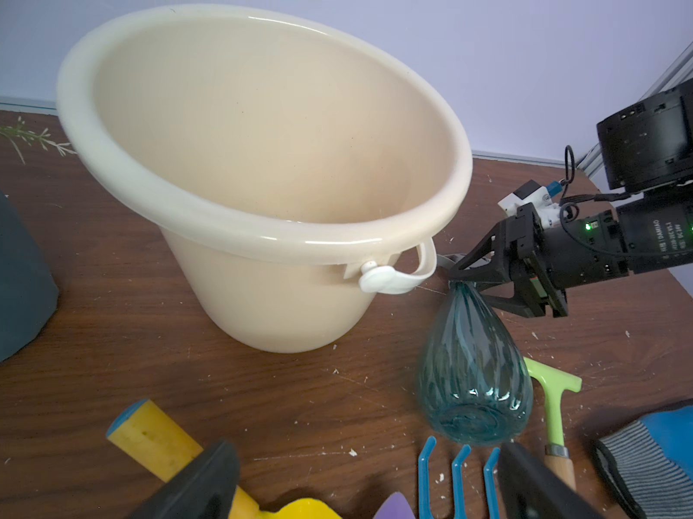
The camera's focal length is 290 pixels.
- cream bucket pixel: (x=290, y=305)
